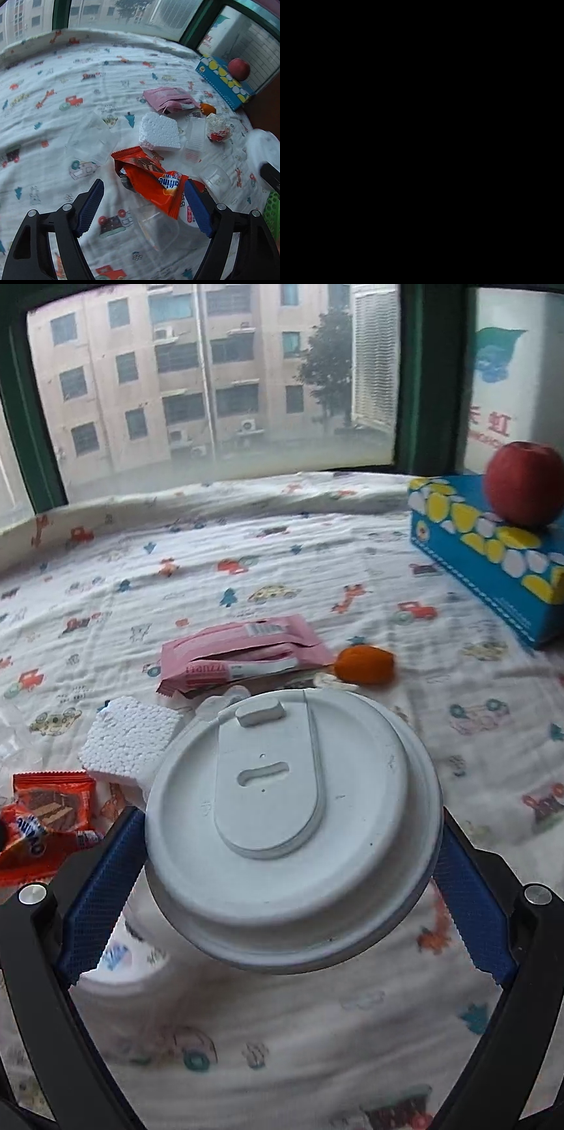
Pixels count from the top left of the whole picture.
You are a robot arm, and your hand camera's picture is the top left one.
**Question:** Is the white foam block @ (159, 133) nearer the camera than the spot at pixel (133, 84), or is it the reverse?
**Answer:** That would be the white foam block @ (159, 133).

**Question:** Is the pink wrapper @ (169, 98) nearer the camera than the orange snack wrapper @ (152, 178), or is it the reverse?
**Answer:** That would be the orange snack wrapper.

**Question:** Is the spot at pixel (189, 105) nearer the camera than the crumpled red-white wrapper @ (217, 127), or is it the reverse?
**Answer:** That would be the crumpled red-white wrapper @ (217, 127).

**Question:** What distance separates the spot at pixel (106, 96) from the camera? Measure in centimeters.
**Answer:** 24.0 cm, roughly.

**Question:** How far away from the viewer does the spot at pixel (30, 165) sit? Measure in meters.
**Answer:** 0.142 m from the camera.

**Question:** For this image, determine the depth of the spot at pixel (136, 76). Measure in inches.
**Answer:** 11.8 in or so.

